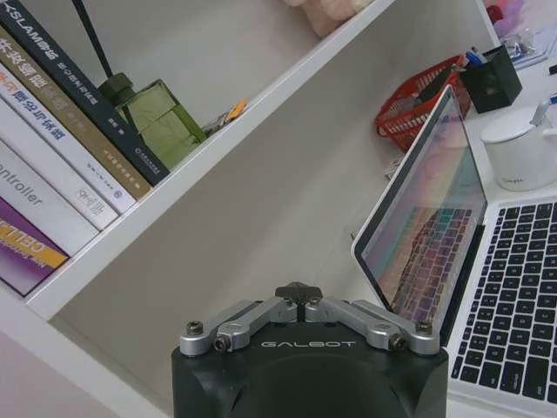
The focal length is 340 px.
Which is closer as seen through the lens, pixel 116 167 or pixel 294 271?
pixel 116 167

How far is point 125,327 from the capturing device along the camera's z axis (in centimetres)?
46.7

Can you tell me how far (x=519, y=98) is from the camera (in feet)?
2.409

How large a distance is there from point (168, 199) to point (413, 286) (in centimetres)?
25.5

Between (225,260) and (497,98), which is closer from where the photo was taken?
(225,260)

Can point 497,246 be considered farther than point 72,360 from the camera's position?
Yes

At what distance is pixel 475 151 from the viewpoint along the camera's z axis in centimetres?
67.6

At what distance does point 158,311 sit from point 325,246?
0.354m

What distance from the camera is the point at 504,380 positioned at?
1.070ft

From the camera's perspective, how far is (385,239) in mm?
315

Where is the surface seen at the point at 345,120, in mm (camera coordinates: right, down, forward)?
(155, -219, 805)

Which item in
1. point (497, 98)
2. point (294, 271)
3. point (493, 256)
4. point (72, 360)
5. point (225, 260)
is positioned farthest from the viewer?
point (497, 98)

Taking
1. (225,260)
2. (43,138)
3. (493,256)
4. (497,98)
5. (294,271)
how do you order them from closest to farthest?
(43,138) → (493,256) → (225,260) → (294,271) → (497,98)

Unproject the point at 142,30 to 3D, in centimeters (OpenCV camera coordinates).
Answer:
(-21.5, -28.9, 53.4)

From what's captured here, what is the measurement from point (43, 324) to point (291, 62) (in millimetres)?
657

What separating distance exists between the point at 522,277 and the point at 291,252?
370 millimetres

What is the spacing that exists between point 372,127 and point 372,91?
0.102 m

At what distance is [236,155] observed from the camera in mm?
610

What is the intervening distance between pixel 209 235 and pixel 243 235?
6.5cm

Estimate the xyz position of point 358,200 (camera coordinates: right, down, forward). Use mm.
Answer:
(183, -30, 794)

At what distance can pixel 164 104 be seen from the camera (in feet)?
1.335

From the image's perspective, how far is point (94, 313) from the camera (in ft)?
1.465

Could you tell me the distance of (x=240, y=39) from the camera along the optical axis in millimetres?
649
